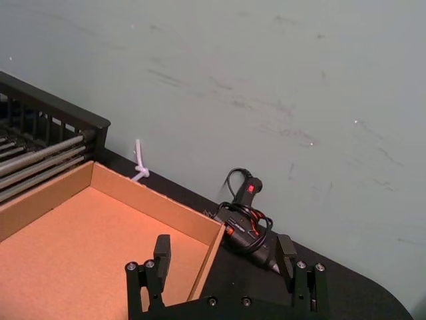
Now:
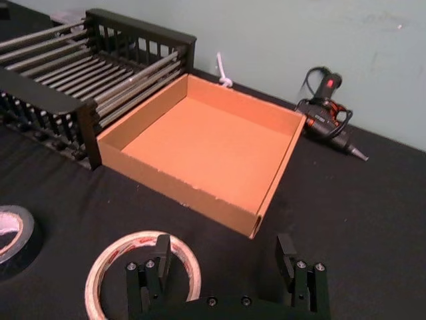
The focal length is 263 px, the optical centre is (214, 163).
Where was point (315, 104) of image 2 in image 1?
[235, 211]
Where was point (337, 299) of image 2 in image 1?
out of view
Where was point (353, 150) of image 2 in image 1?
[273, 266]
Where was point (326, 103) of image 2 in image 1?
[246, 210]
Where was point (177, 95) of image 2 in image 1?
[75, 185]
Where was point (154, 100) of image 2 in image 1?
[37, 194]
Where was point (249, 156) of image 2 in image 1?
hidden
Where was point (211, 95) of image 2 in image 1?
[119, 189]
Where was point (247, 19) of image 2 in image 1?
[171, 111]
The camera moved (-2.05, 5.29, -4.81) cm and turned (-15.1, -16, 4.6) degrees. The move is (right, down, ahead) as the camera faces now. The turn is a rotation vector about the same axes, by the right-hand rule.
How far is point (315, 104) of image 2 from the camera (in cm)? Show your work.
Same point in image 1: (235, 211)
Lens distortion: small
With the camera's turn undone = (235, 211) rotated by (15.1, 16, -4.6) degrees = (313, 137)
Disparity in y = 137 - 104 = 33 px
Pixels from centre = 137 - 163 = -26 px
Depth = (focal length · move down - pixels from centre · move ahead) / disparity = (263 · 5.29 - (-26) · (-4.81)) / 33 = (1391.27 - 125.06) / 33 = 1266.21 / 33 = 38.4 cm
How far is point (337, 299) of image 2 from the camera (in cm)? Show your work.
Same point in image 1: out of view, so can't triangulate
Estimated depth ≈ 23.0 cm
